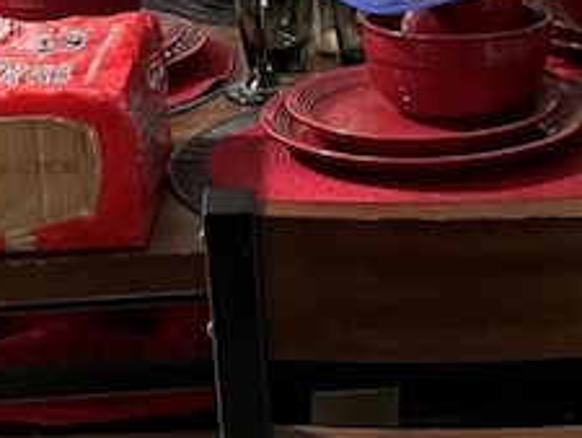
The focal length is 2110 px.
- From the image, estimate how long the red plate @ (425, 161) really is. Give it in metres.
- Approx. 0.26 meters
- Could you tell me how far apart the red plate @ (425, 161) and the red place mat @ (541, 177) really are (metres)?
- Approx. 0.10 meters
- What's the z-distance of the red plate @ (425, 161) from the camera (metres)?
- Approx. 1.68 meters
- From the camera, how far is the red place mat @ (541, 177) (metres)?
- Approx. 1.70 meters
